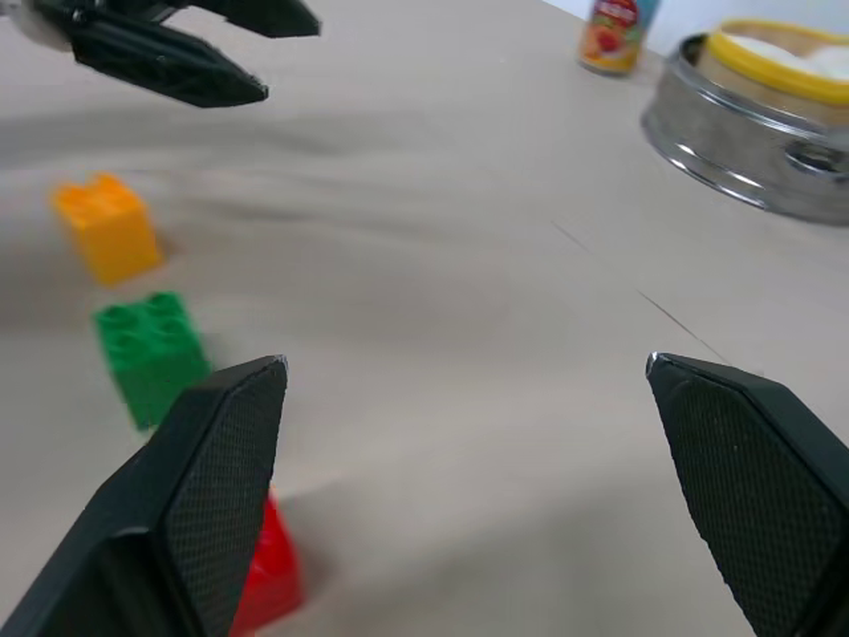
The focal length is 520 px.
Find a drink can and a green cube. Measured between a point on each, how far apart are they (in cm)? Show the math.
Drink can: pixel (617, 25), depth ≈ 48.7 cm
Green cube: pixel (149, 337), depth ≈ 19.1 cm
Gap across the image ≈ 40.5 cm
Depth gap = 48.7 − 19.1 = 29.6 cm
Distance = √(gap across the image² + depth gap²) = √(40.5² + 29.6²) = 50.2 cm
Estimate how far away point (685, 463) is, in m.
0.09
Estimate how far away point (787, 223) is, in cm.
37.0
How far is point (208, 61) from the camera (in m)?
0.21
